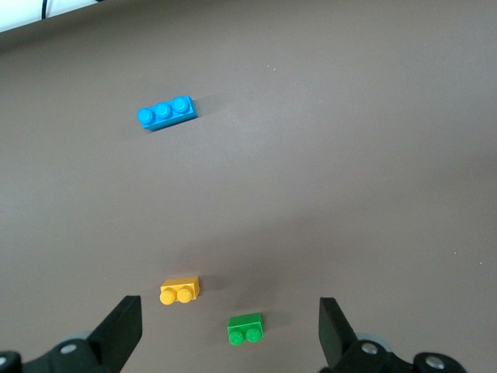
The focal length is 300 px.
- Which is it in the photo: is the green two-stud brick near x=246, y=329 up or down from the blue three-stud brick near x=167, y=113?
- Down
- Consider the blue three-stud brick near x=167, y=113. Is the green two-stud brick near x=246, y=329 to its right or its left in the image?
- Right
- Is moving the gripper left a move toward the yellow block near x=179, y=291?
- Yep
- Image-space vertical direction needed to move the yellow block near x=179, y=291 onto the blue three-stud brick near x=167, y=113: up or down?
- Up
